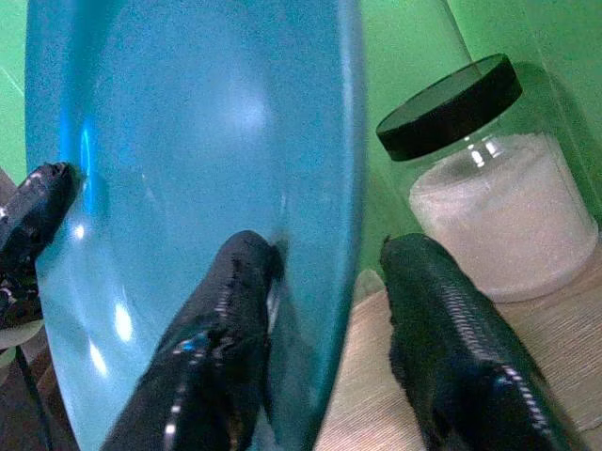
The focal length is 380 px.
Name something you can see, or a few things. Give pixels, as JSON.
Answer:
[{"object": "black lid", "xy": [453, 108]}]

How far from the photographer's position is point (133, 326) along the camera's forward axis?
0.185 metres

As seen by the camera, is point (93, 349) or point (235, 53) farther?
point (93, 349)

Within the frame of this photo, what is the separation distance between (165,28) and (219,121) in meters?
0.050

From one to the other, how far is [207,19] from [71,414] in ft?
0.615

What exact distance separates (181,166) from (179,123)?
16mm

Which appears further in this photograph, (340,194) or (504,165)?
(504,165)

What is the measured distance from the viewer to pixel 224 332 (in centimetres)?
6.3

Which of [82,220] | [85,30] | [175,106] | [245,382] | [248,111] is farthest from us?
[82,220]

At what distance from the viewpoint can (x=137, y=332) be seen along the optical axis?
0.182 m

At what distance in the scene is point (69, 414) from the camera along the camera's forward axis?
0.184m

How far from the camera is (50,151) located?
0.712 feet

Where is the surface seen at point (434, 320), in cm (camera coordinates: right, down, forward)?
(2.3, 1.7, 6.6)

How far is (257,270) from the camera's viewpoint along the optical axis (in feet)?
0.269

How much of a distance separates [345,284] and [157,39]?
13.2cm

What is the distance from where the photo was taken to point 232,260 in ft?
0.268

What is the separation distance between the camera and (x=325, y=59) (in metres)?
0.065

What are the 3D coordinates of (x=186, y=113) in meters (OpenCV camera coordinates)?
(-0.041, -0.040, 0.139)
